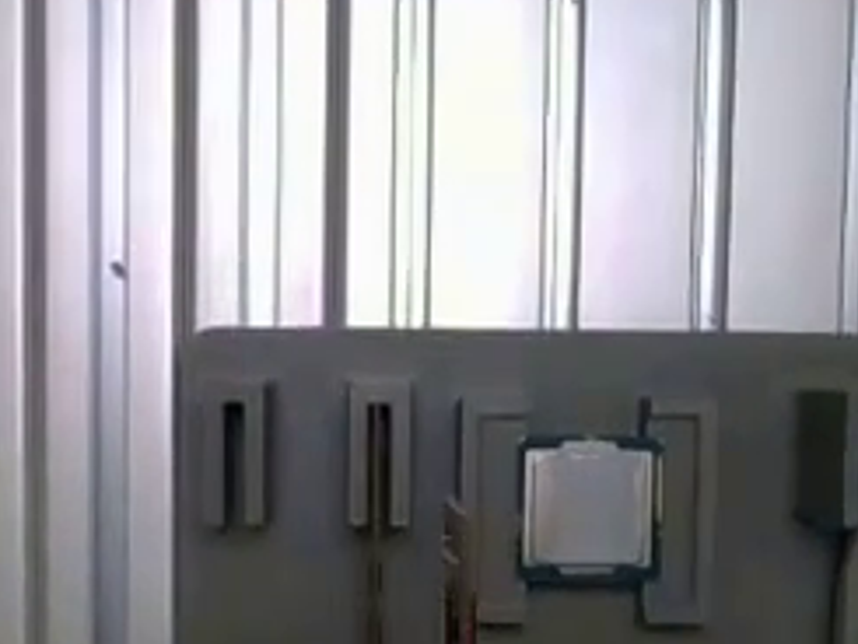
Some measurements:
1. How about the small square silver processor at x=590, y=488, does it exceed 23 mm across? Return JSON.
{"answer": true}
